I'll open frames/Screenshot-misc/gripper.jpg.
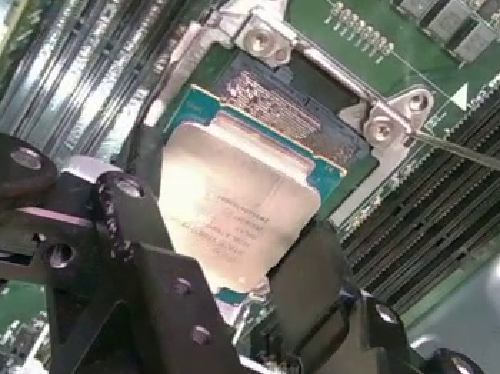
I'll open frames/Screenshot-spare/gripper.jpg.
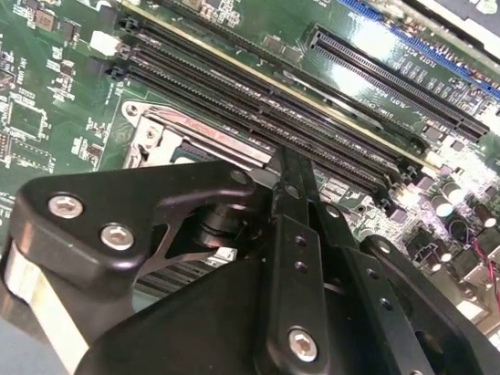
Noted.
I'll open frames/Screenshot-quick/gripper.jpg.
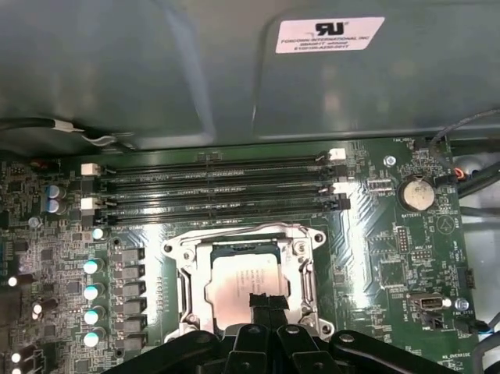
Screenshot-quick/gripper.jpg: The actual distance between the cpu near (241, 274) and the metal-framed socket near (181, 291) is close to 3.8 cm.
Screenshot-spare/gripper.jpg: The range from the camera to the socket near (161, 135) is 17.5 cm.
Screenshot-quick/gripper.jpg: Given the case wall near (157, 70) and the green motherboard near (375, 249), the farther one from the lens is the green motherboard.
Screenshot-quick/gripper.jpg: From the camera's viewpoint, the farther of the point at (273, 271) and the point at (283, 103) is the point at (273, 271).
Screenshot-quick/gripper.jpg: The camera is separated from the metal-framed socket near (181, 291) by 18.7 cm.
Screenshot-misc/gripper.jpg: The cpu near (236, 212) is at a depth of 14.8 cm.
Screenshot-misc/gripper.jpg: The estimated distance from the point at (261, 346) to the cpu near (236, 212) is 8.7 cm.
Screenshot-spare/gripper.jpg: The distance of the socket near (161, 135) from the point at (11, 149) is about 8.3 cm.
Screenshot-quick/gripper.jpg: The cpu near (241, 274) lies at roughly 18.6 cm from the camera.
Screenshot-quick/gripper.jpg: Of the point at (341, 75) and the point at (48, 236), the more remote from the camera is the point at (48, 236).
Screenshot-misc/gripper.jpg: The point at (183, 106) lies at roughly 13.5 cm from the camera.
